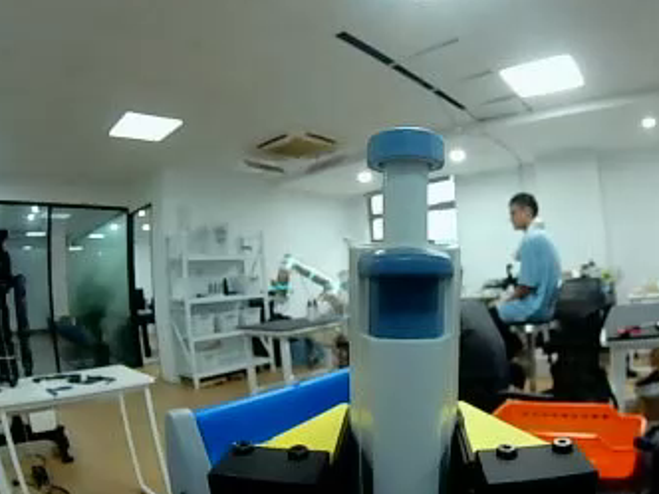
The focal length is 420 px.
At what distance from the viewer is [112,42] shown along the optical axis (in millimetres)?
2212

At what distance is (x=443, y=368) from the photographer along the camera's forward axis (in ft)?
0.253

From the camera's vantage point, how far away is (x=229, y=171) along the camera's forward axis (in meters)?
5.350

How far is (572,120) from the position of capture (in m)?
3.626

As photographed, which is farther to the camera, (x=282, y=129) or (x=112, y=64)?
(x=282, y=129)

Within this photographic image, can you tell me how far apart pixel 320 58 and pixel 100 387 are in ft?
7.935

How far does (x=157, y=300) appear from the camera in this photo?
4.845 meters

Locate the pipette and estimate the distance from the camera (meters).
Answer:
(401, 407), 0.076 meters

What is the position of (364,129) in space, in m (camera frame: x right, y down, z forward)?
(0.337, -1.205, 4.223)

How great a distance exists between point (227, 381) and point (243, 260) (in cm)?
152.9

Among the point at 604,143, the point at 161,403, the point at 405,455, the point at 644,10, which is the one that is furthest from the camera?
the point at 604,143

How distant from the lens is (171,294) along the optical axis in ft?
15.462

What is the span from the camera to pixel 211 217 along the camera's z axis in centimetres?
514.5

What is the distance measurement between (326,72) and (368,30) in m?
0.606

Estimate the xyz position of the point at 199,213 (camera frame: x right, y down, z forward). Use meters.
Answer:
(-1.619, -0.412, 5.052)

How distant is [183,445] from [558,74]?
3509mm

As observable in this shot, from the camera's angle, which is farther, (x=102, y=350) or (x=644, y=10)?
(x=102, y=350)

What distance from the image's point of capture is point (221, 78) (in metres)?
2.924
